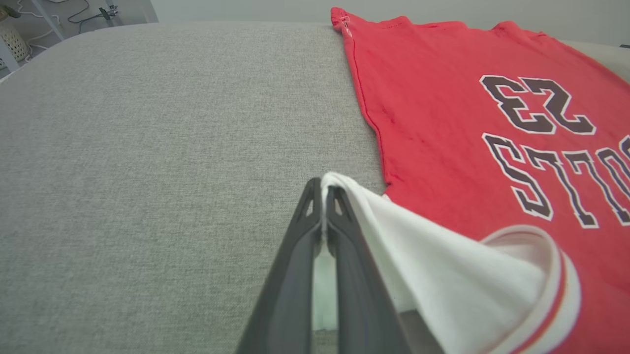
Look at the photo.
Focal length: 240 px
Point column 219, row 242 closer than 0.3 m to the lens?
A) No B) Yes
B
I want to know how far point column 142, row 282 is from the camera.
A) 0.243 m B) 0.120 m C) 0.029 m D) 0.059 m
B
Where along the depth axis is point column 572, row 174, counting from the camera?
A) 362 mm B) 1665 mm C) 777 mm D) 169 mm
D
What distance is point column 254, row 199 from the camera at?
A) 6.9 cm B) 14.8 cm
B
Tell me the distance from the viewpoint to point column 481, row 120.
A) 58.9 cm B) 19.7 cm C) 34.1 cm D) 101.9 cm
B
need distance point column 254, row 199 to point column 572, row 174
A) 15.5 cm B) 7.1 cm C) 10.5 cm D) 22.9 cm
D
